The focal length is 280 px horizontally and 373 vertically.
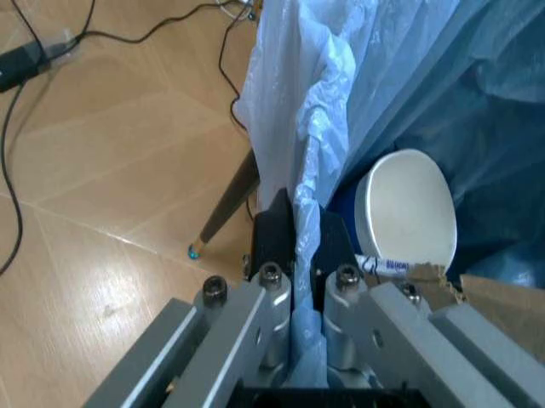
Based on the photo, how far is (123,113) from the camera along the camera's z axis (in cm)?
77.3

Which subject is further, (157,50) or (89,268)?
(157,50)

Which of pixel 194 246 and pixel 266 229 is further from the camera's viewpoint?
pixel 194 246

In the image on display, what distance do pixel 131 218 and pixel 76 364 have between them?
0.27 m

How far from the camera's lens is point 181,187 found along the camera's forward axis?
2.579 feet

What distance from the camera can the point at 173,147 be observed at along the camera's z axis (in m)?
0.81

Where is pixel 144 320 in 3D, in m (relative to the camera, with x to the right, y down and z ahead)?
(-0.307, 0.207, 0.662)

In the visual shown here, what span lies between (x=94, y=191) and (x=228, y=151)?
37.9 centimetres

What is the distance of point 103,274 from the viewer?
653 millimetres

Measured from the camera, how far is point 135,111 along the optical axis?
788 mm

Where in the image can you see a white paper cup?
(405, 208)

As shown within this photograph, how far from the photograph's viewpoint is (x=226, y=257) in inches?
31.03

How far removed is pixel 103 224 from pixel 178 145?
259 millimetres

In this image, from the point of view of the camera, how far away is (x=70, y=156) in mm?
688

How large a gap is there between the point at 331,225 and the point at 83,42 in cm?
94.5

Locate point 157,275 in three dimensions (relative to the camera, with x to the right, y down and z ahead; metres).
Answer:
(-0.289, 0.132, 0.701)

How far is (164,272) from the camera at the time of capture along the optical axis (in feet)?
2.33

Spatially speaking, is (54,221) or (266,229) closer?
(266,229)
